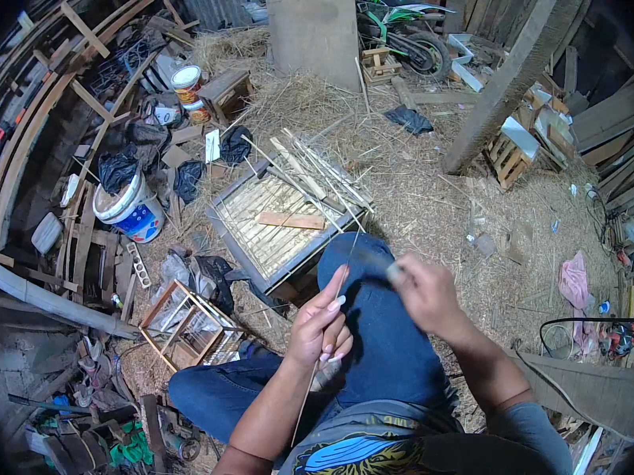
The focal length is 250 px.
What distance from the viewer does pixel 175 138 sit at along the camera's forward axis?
1261 mm

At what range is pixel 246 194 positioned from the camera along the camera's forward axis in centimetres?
71.4

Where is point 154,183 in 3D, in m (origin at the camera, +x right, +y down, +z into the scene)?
(-0.848, -0.288, 1.049)

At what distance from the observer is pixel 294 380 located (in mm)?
319

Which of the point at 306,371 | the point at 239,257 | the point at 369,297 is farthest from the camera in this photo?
the point at 239,257

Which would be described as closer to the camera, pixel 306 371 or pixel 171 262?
pixel 306 371

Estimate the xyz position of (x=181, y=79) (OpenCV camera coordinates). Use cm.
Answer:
(-75.2, -88.5, 99.0)

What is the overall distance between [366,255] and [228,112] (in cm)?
127.5

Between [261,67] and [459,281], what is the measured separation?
1658 millimetres

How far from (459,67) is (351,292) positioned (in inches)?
71.96

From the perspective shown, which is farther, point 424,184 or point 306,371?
point 424,184

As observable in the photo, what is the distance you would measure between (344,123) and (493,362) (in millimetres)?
1203

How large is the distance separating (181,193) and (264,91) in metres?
0.731

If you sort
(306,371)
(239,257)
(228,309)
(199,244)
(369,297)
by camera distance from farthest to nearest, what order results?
(199,244), (228,309), (239,257), (369,297), (306,371)

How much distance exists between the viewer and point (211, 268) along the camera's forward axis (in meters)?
0.978

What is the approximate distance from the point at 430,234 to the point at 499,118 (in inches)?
22.08

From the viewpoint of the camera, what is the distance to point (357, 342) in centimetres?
39.0

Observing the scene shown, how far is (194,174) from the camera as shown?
1.150m

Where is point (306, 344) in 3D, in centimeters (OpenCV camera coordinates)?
(-1.3, 13.7, 29.2)

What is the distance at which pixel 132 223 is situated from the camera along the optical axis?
2.942 ft

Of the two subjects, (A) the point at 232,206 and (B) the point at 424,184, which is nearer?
(A) the point at 232,206

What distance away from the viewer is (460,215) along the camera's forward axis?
942 millimetres

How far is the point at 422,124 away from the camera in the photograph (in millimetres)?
1077
